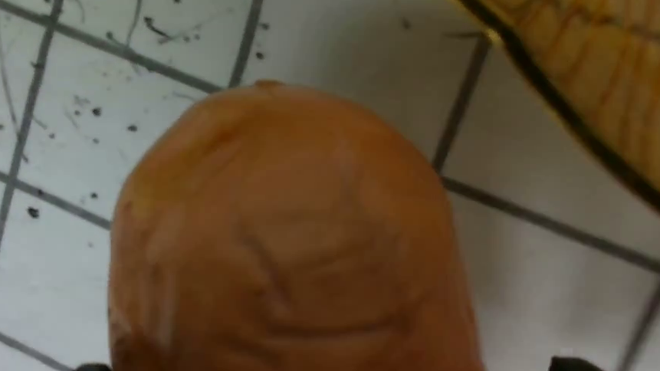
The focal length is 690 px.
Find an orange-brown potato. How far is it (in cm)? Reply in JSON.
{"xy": [290, 274], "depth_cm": 9.4}
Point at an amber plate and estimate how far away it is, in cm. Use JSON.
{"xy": [643, 58], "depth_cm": 12.5}
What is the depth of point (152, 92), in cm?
15.9
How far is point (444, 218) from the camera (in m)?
0.11
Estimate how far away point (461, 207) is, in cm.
14.3
